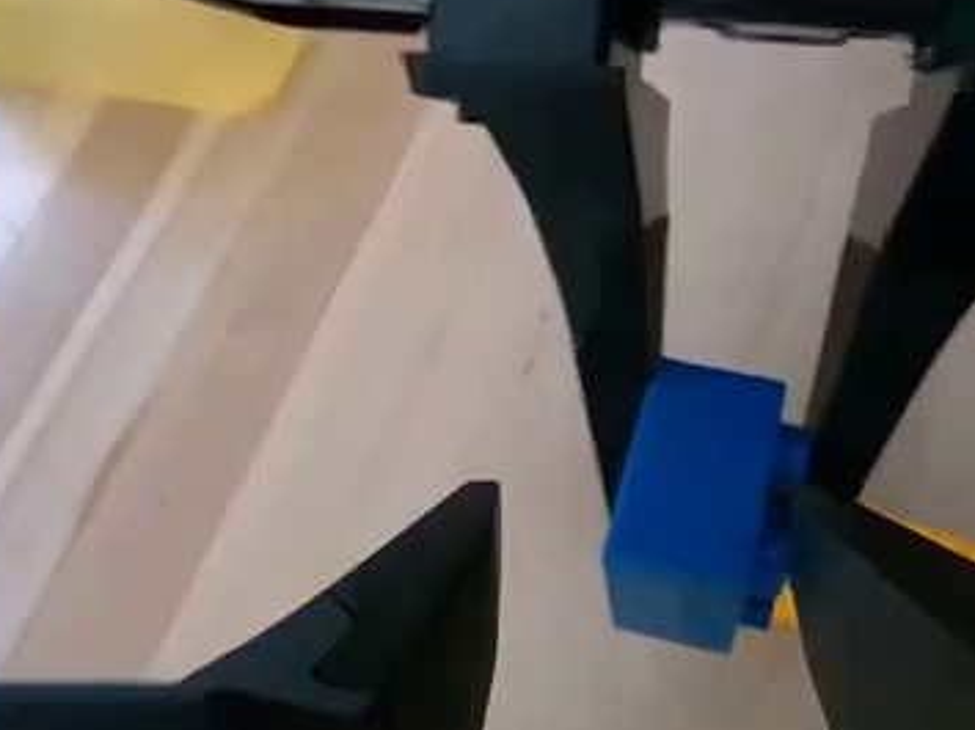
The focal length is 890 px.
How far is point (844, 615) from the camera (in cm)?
8.8
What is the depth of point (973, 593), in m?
0.075
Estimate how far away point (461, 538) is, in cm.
8.7
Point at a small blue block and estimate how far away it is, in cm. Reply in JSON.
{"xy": [695, 541], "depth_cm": 11.7}
